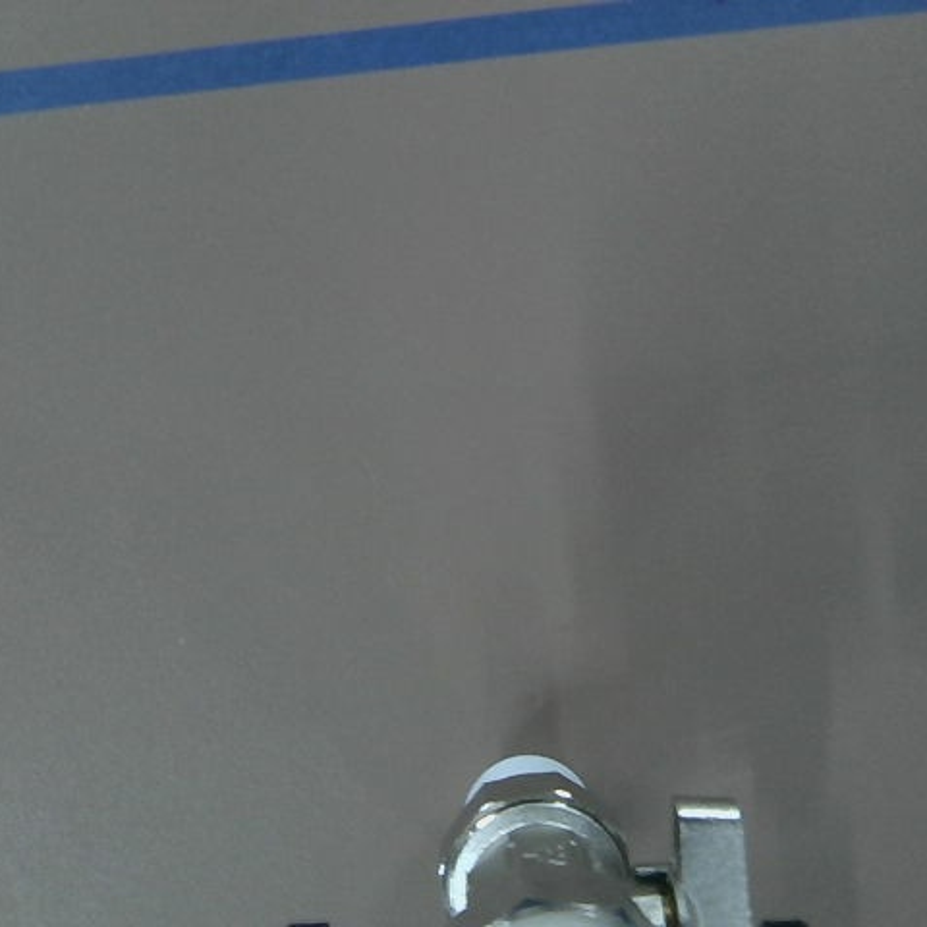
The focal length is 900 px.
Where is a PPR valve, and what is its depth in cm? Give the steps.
Pixel: (533, 858)
Opposite edges: (447, 841), (744, 841)
Apparent span = 744 - 447 = 297 px
True span ≈ 5.9 cm
Distance = focal length · true span / apparent span = 900 · 5.9 / 297 = 17.9 cm
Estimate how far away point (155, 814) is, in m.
0.23
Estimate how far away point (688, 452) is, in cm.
22.3
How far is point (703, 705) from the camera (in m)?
0.23
